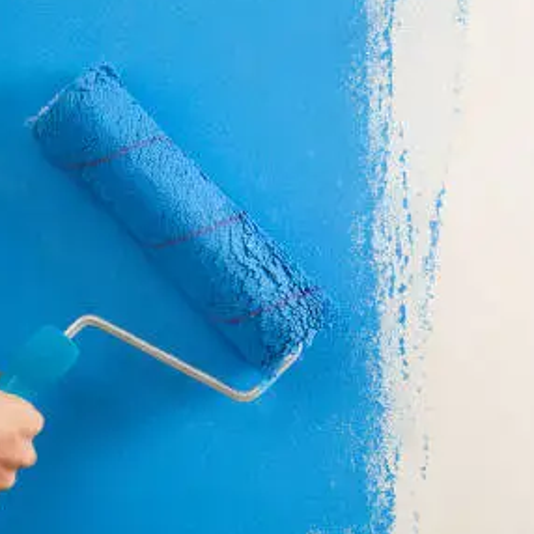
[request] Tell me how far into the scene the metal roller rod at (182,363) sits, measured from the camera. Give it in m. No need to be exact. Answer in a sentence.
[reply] Measured from the camera, the metal roller rod at (182,363) is 0.99 m away.
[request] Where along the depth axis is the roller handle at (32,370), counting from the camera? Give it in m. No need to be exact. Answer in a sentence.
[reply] Along the camera's viewing axis, the roller handle at (32,370) is 0.90 m out.
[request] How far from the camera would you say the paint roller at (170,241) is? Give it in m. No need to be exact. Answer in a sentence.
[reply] The paint roller at (170,241) sits 0.98 m from the camera.
